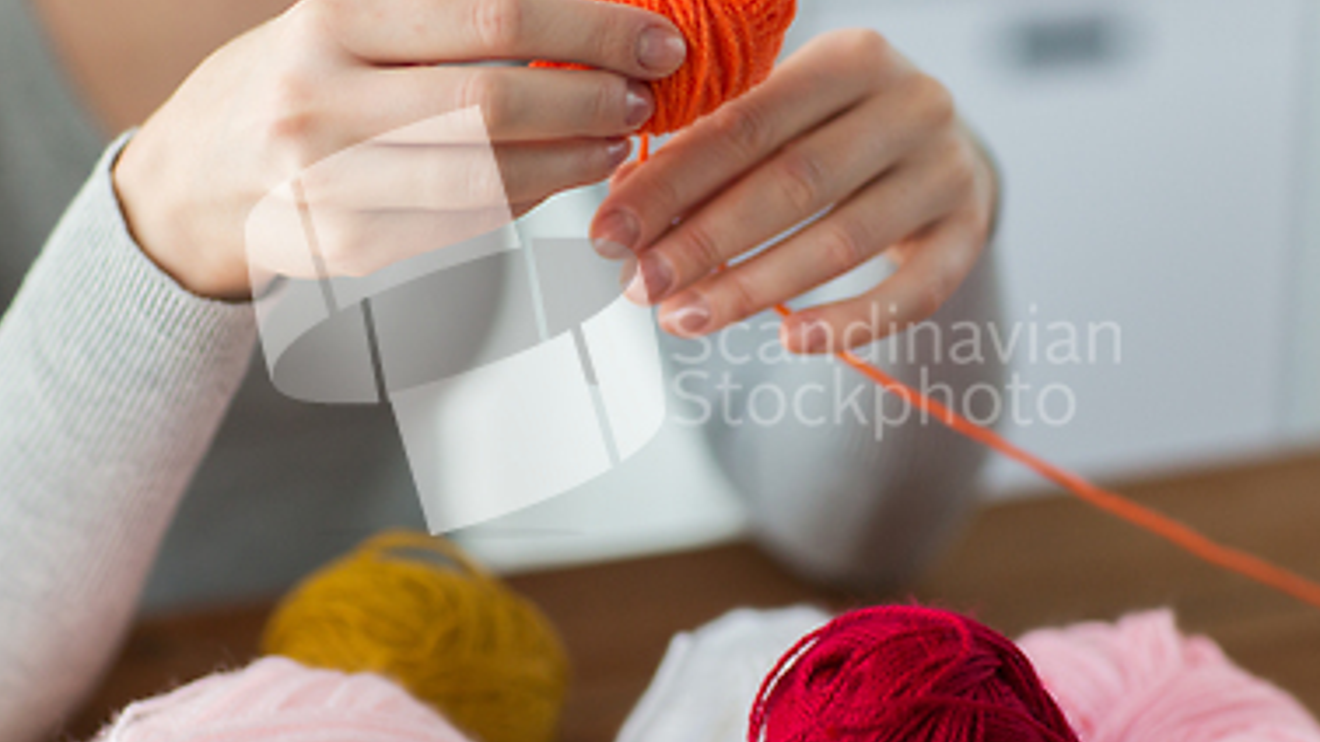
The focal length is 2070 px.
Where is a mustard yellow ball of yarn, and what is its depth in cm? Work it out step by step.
Pixel: (435, 642)
Edge pixels: (309, 579), (561, 708)
Size in pixels = √((561 - 309)² + (708 - 579)²) = 283 px
Actual size ≈ 7.8 cm
Depth = focal length × actual size / size in pixels = 2070 × 7.8 / 283 = 57.1 cm
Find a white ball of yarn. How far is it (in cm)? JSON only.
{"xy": [698, 712], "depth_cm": 50.4}
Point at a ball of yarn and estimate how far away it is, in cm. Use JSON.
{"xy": [1192, 736], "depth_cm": 48.3}
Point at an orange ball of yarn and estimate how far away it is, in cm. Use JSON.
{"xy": [712, 8], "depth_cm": 44.7}
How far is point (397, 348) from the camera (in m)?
0.466
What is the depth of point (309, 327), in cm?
46.4
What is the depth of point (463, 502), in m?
0.475
